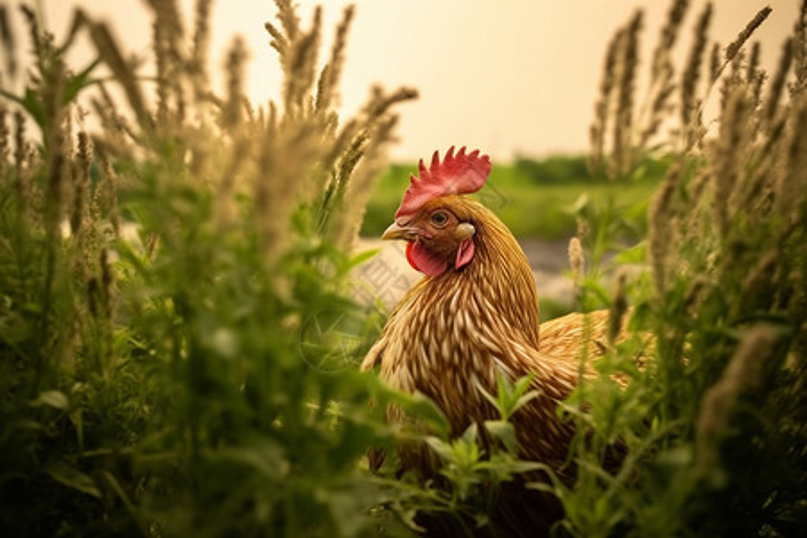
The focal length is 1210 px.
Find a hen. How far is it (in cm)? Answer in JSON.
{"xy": [474, 320], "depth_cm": 82.9}
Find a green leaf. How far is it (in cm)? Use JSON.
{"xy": [72, 477], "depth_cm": 67.7}
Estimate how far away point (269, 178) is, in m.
0.55
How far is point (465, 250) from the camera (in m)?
0.86
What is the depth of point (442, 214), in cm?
87.2
